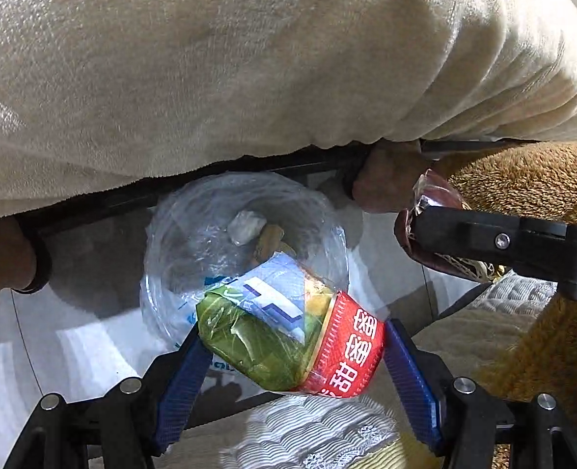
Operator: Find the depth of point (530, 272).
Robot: 7.5 cm
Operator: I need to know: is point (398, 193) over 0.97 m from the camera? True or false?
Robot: False
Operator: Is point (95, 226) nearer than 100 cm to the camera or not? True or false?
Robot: True
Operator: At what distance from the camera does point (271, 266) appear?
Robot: 11.6 cm
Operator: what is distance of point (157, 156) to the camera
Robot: 14.7 cm
